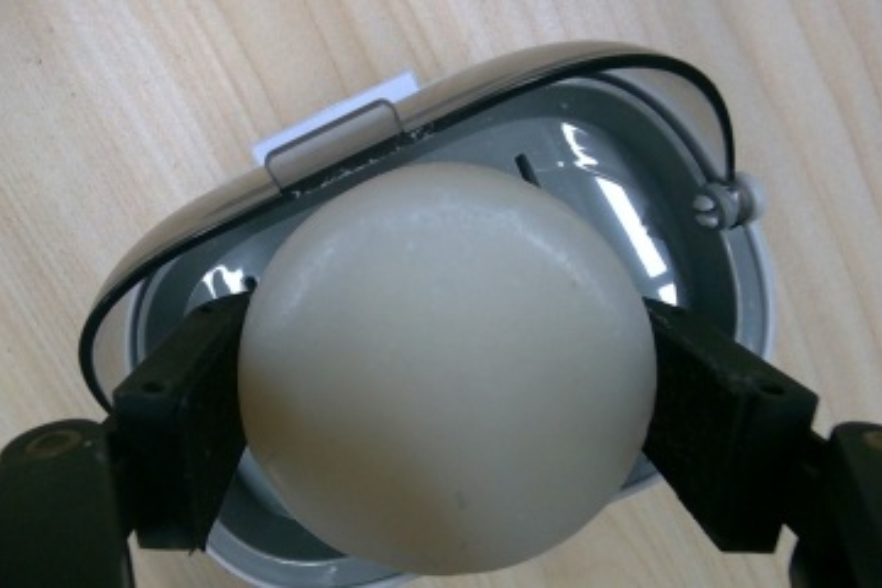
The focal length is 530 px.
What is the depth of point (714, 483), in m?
0.07
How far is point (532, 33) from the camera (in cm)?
13.8
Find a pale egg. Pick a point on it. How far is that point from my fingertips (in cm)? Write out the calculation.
Where the fingertips would meet: pixel (430, 324), depth ≈ 11.2 cm
Pale egg: pixel (447, 368), depth ≈ 7.5 cm
Ahead = object depth − fingertip depth = 7.5 − 11.2 = -3.7 cm
Right of the fingertips ≈ -0.1 cm
Down from the fingertips ≈ 0.4 cm
Total distance = √(ahead² + right² + down²) = √((-3.7)² + (-0.1)² + 0.4²) = 3.7 cm
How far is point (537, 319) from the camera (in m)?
0.07
